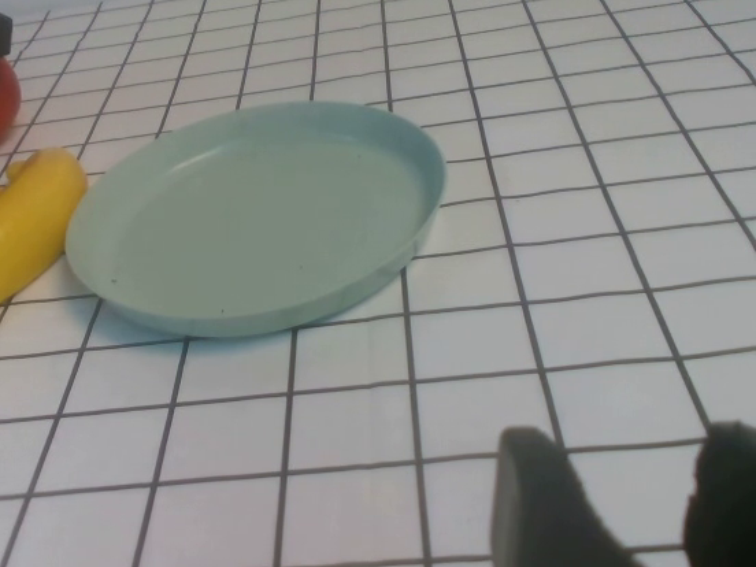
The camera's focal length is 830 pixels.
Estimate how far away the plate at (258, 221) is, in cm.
40.9
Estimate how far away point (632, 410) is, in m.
0.30
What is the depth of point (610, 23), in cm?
55.2
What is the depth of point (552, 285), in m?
0.36
